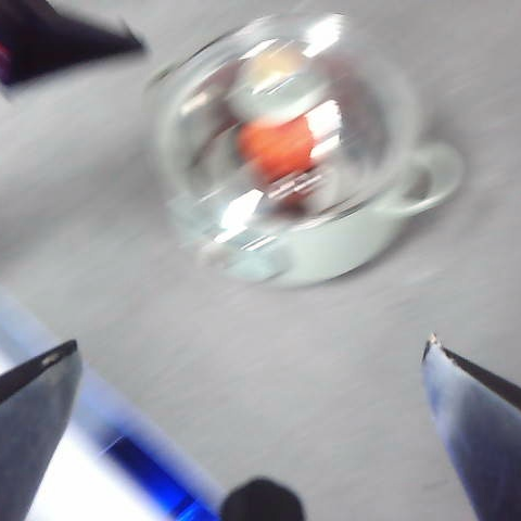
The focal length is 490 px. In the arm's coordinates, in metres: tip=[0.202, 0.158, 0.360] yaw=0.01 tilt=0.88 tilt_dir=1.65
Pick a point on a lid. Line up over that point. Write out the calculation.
Lid: pixel (287, 124)
Where the gripper would land: (281, 478)
Offset right in the picture ≈ 0.013 m
Offset up in the picture ≈ 0.278 m
Picture right, in the arm's axes = (cos(yaw), sin(yaw)) = (cos(0.01), sin(0.01)) = (1.000, 0.010)
Picture up, in the arm's axes = (-sin(yaw), cos(yaw)) = (-0.010, 1.000)
Move = offset right × picture right + offset up × picture up = 0.013 × (1.000, 0.010) + 0.278 × (-0.010, 1.000) = (0.010, 0.278) m
New position = tip + move = (0.202, 0.158) + (0.010, 0.278) = (0.212, 0.436) m
Length of the move = √(0.010² + 0.278²) = 0.278 m
Lined up to begin with (within 0.02 m)? 0.278 ≥ 0.02, so no
